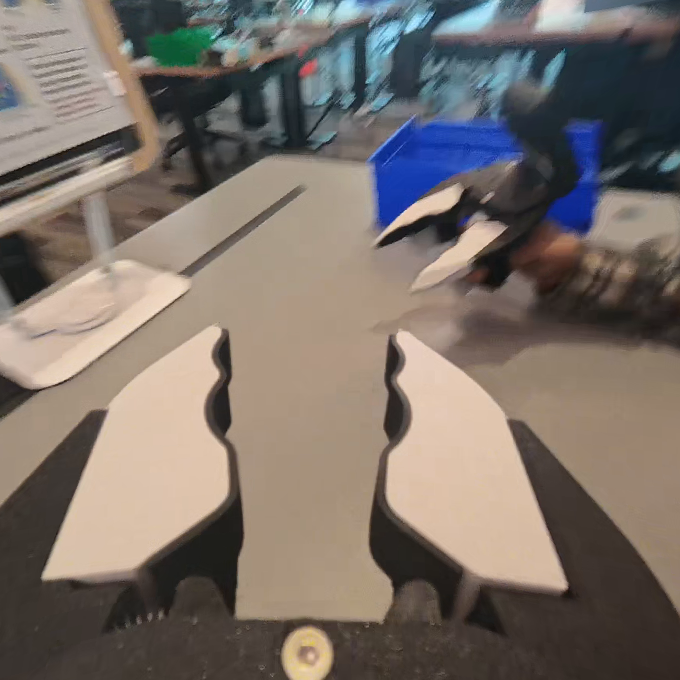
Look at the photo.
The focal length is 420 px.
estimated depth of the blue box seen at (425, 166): 23in
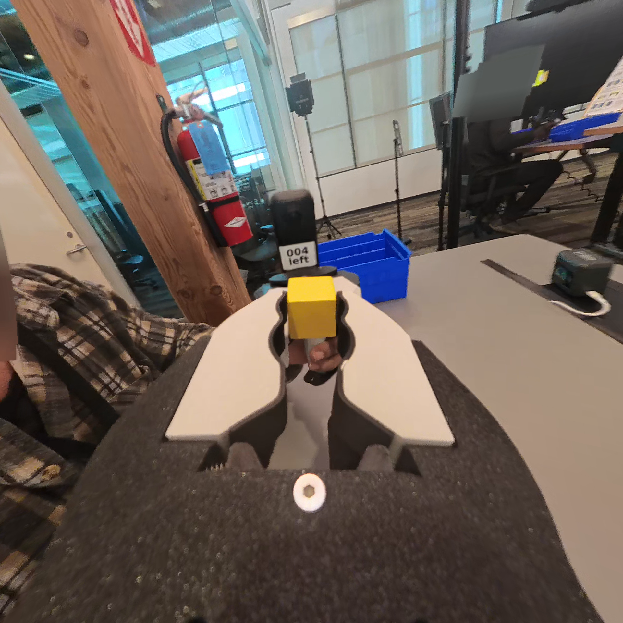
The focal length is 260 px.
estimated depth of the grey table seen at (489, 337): 16in
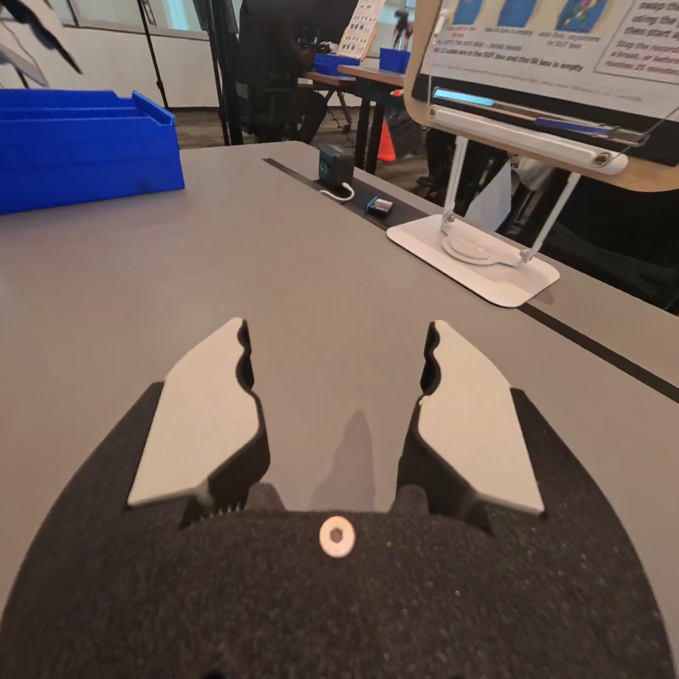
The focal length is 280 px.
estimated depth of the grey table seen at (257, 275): 14in
